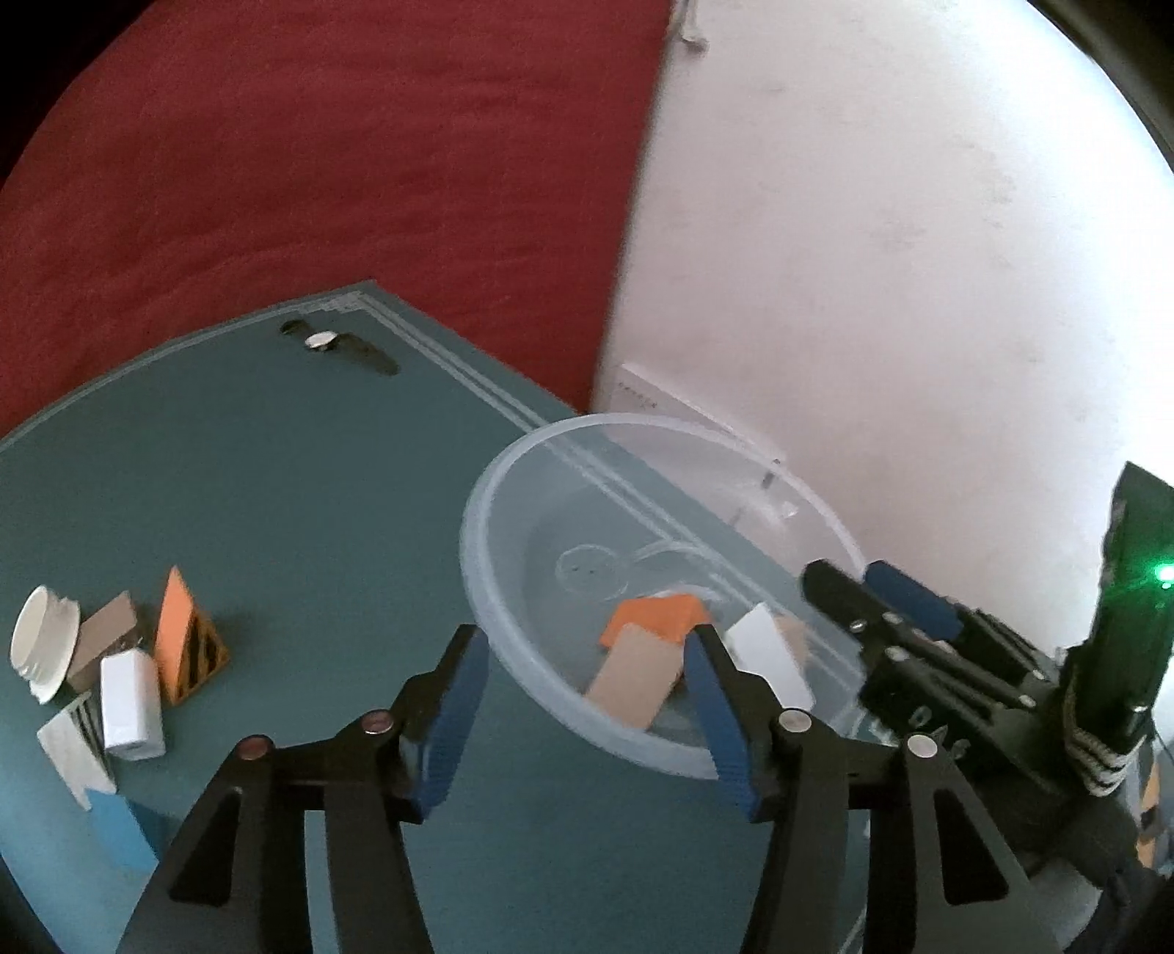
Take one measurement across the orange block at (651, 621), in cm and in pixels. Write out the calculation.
Actual size ~ 4.9 cm
Endpoints: (607, 625), (711, 616)
Size in pixels = sqrt((711 - 607)**2 + (625 - 616)**2) = 104 px
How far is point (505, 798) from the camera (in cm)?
14.4
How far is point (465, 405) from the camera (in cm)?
32.5
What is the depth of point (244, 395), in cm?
28.1
